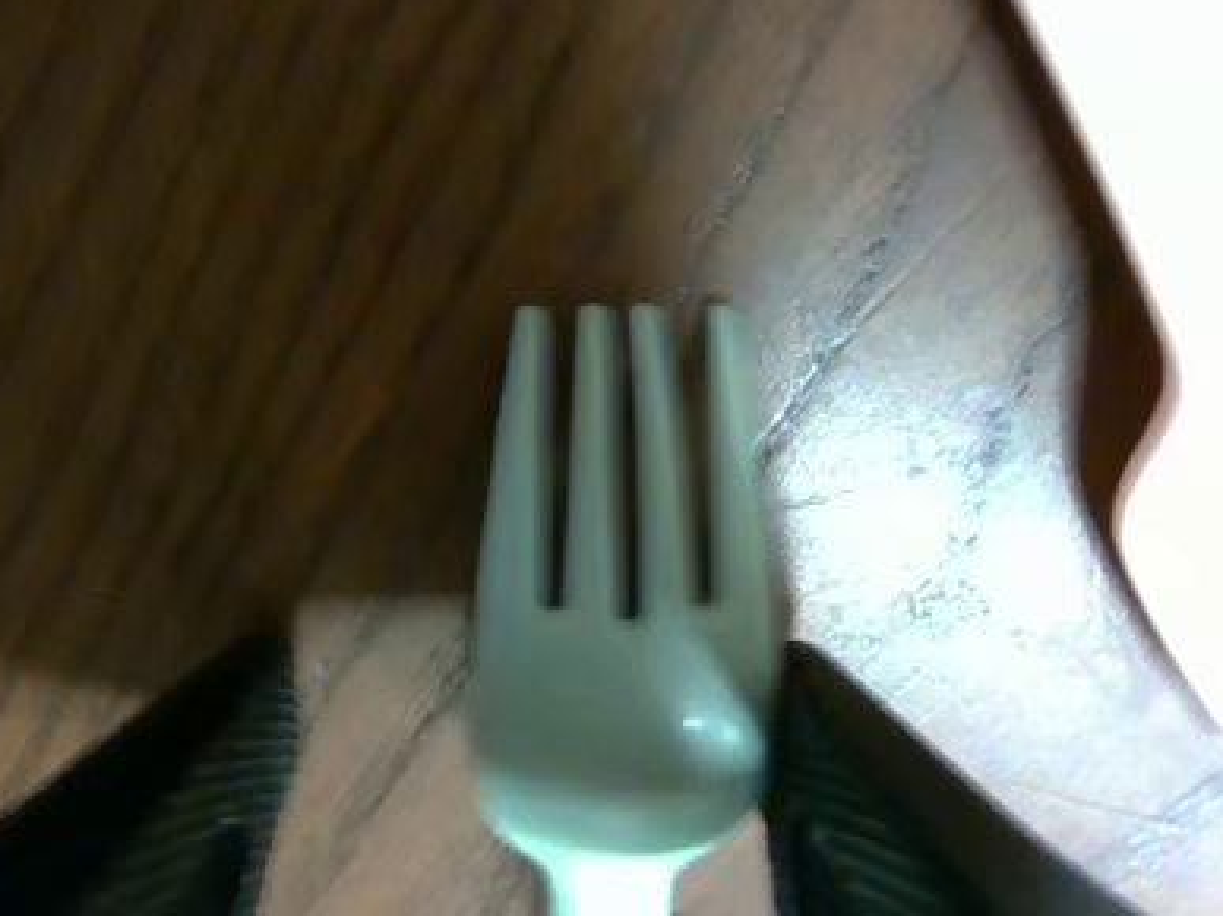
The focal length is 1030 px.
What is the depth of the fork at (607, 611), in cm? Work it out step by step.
Real size ≈ 2.5 cm
Edge pixels: (475, 611), (778, 611)
Size in the image = 778 − 475 = 303 px
Depth = focal length × real size / size in the image = 1030 × 2.5 / 303 = 8.5 cm
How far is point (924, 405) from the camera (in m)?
0.087
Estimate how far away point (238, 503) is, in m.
0.089
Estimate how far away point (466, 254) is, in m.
0.081
